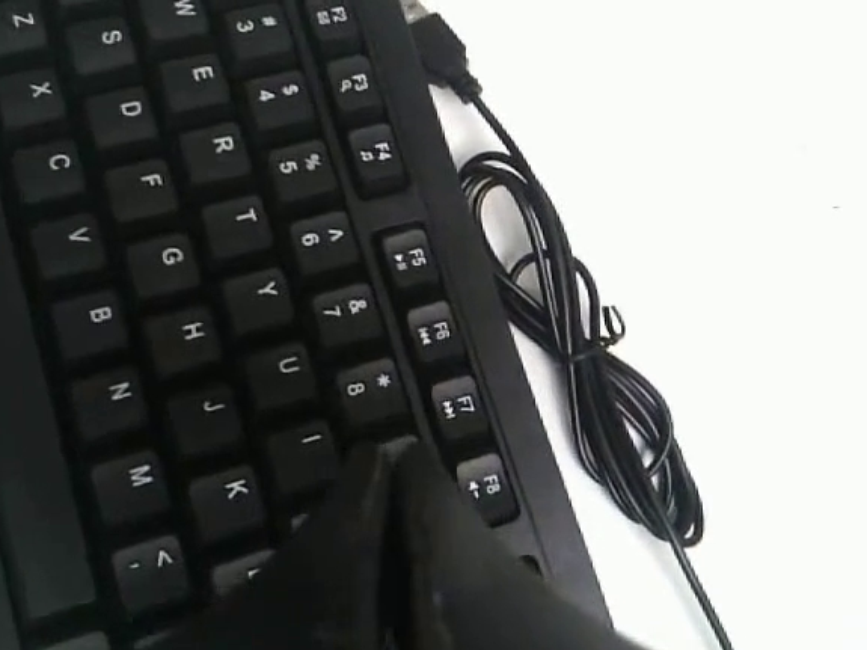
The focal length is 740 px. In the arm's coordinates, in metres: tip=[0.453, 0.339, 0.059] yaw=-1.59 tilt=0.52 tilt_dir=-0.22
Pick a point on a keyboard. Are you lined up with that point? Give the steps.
Keyboard: pixel (172, 255)
Where the gripper would land: (360, 513)
Gap right in the image ~ -0.044 m
Gap up in the image ~ 0.057 m
Image right, in the arm's axes = (cos(yaw), sin(yaw)) = (cos(-1.59), sin(-1.59)) = (-0.019, -1.000)
Image up, in the arm's axes = (-sin(yaw), cos(yaw)) = (1.000, -0.019)
Move = gap right * image right + gap up * image up = -0.044 * (-0.019, -1.000) + 0.057 * (1.000, -0.019) = (0.058, 0.043) m
Goal = tip + move = (0.453, 0.339) + (0.058, 0.043) = (0.511, 0.382) m
Length of the move = sqrt(0.058**2 + 0.043**2) = 0.072 m
Lined up (within 0.02 m)? 0.072 >= 0.02, so no
